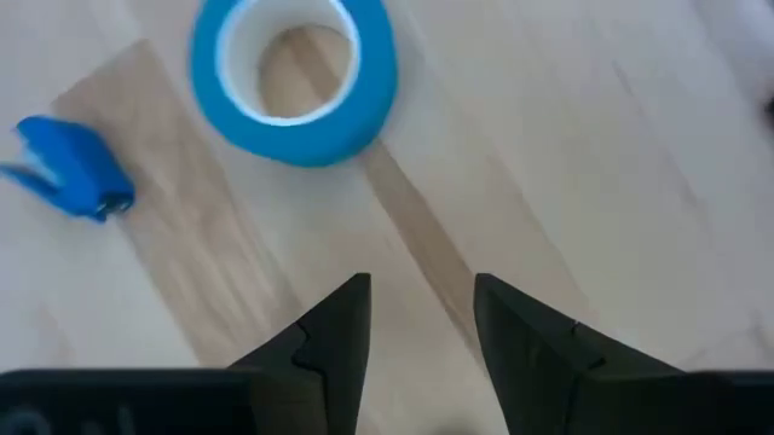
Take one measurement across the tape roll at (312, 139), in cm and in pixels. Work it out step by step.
Actual span ≈ 6.1 cm
Opposite edges: (192, 83), (396, 83)
Span in pixels = 396 - 192 = 204 px
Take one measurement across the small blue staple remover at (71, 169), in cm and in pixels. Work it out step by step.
Actual span ≈ 2.8 cm
Opposite edges: (52, 203), (93, 132)
Span in pixels = sqrt((93 - 52)^2 + (203 - 132)^2) = 82 px
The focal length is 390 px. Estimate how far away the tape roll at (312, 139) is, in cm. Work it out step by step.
Depth = focal length * actual span / span in pixels = 390 * 6.1 / 204 = 11.7 cm
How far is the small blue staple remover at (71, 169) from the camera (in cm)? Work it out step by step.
Depth = focal length * actual span / span in pixels = 390 * 2.8 / 82 = 13.3 cm
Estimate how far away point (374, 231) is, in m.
0.138
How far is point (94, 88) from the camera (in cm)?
14.5
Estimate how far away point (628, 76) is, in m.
0.128
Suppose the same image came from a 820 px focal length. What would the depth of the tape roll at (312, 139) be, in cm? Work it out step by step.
Depth = focal length * actual span / span in pixels = 820 * 6.1 / 204 = 24.5 cm
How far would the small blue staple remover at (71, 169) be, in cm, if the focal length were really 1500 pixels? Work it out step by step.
Depth = focal length * actual span / span in pixels = 1500 * 2.8 / 82 = 51.2 cm
